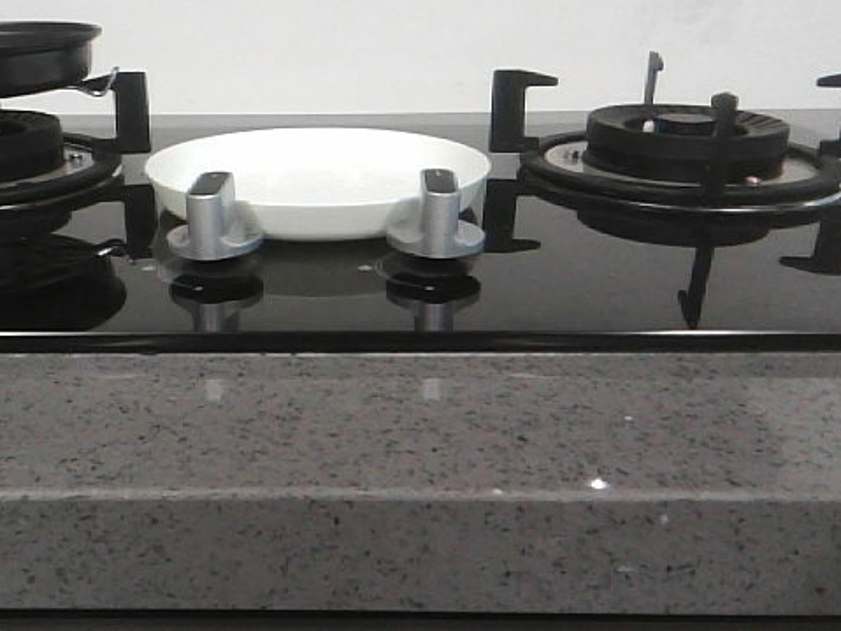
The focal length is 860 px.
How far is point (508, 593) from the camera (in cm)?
24.3
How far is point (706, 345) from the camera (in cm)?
30.9
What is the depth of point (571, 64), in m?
0.770
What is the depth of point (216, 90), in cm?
78.2
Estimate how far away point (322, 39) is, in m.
0.764
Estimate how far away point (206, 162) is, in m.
0.520
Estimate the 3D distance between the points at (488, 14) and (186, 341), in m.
0.566
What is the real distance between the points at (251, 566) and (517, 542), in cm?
7.3
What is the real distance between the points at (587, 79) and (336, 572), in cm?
66.1
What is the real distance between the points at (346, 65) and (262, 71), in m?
0.076
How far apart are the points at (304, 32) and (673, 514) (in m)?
0.628
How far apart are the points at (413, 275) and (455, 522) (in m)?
0.147
